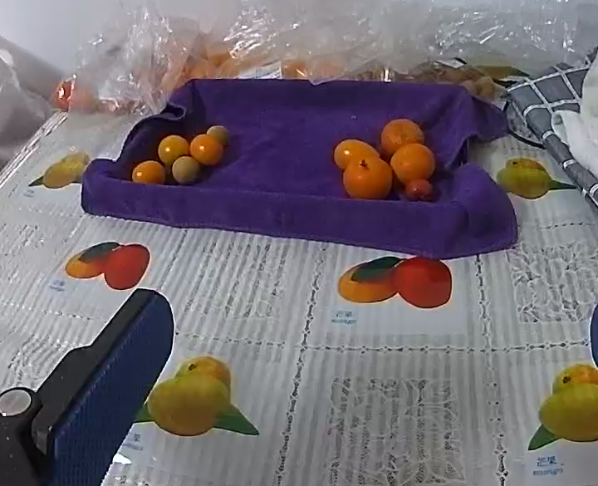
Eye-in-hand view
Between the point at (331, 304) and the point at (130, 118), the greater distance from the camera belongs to the point at (130, 118).
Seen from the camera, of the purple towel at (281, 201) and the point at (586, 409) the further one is the purple towel at (281, 201).
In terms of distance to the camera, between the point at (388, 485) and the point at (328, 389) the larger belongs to the point at (328, 389).
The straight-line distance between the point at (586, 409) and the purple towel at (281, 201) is 27.0 cm.
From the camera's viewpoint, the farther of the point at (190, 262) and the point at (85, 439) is the point at (190, 262).
